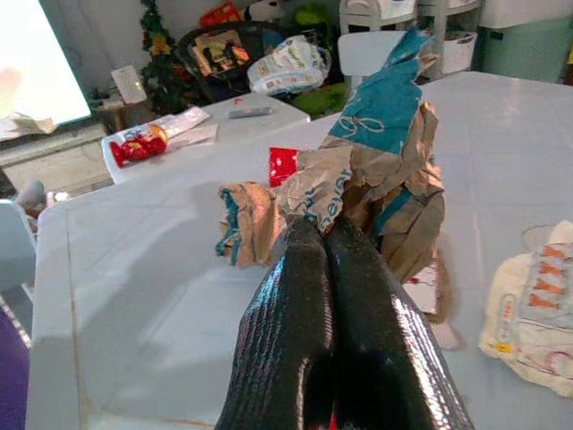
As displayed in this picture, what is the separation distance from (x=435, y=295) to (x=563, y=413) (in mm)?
90

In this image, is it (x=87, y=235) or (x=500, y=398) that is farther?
(x=87, y=235)

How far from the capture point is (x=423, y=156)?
0.351ft

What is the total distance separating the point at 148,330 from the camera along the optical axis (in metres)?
0.269

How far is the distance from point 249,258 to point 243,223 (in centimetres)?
2.6

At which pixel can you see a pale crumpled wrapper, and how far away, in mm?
(534, 305), 235 mm

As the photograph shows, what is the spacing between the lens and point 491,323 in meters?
0.232

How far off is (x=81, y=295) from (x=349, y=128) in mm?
291

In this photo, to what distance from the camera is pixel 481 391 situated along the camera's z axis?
0.201 metres

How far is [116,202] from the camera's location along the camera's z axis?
0.438 m

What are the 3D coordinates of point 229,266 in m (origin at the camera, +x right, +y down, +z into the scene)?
(-0.045, 0.048, 0.314)

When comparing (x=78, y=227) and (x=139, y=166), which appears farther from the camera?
(x=139, y=166)

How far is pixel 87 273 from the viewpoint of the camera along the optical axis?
33.2 centimetres

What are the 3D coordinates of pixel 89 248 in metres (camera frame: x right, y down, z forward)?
(-0.190, 0.037, 0.364)

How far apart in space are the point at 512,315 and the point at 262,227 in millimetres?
177

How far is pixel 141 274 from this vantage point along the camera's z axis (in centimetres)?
31.9

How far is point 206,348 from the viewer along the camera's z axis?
0.249 m

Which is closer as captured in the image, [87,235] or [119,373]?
[119,373]
